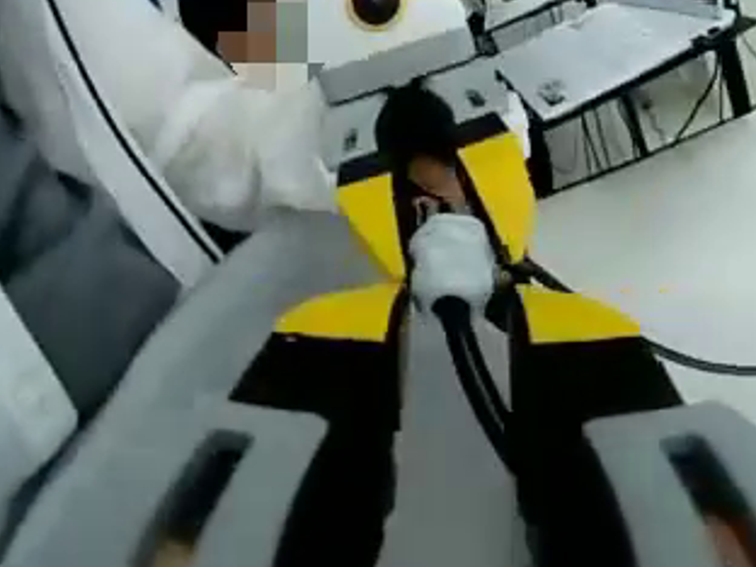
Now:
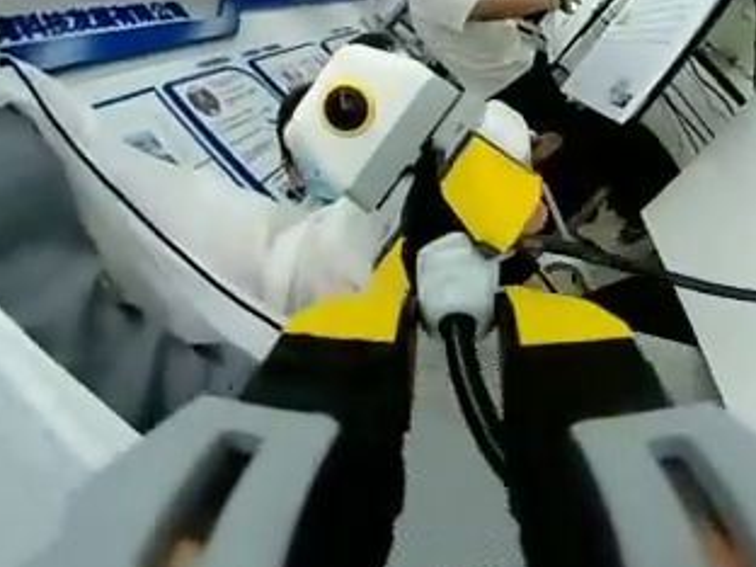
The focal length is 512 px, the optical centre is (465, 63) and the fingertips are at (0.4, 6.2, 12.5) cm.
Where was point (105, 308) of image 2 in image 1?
out of view
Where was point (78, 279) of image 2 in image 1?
out of view
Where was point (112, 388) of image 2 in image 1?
out of view
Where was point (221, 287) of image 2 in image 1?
[118, 118]
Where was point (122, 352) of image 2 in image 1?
out of view
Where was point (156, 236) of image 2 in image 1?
[64, 42]
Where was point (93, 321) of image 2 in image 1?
out of view
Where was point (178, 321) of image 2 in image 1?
[49, 139]
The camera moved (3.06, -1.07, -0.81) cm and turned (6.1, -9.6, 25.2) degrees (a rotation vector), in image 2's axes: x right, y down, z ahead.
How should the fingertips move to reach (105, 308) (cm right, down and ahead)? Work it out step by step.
Match in image 1: out of view, so can't triangulate
Depth by eye ≈ 20.7 cm
Right of the camera ≈ -20.0 cm
Down from the camera ≈ 13.7 cm
From the fingertips = (right, down, depth) − fingertips = (-20.0, 13.7, 20.7) − (0.4, 6.2, 12.5) = (-20.4, 7.5, 8.2) cm
Between the fingers? no
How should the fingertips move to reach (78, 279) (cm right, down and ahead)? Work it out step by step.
Match in image 1: out of view, so can't triangulate
Depth by eye ≈ 20.4 cm
Right of the camera ≈ -21.5 cm
Down from the camera ≈ 12.0 cm
From the fingertips = (right, down, depth) − fingertips = (-21.5, 12.0, 20.4) − (0.4, 6.2, 12.5) = (-21.9, 5.8, 7.9) cm
Between the fingers? no
